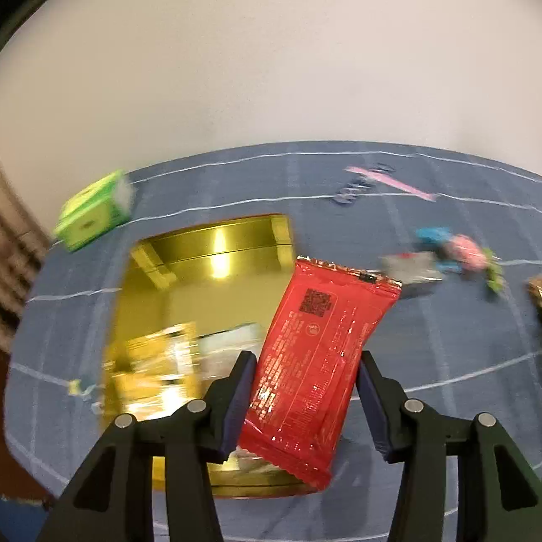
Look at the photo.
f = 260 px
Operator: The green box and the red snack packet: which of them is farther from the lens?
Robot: The green box is the more distant one.
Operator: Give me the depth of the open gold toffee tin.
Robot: Approximately 270 millimeters.
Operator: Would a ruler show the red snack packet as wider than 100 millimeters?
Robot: no
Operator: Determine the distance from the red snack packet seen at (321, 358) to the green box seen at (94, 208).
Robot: Around 397 millimeters, point to point.
